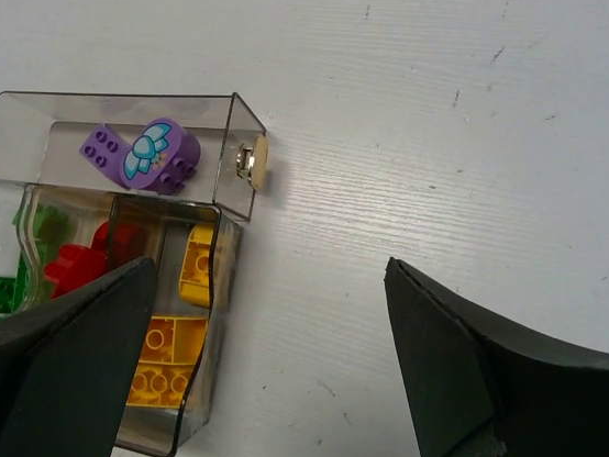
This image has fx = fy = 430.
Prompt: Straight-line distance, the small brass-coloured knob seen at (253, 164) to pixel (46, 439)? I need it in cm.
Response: 23.6

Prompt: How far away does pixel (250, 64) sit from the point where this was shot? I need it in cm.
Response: 36.6

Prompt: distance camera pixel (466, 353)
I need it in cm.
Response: 8.6

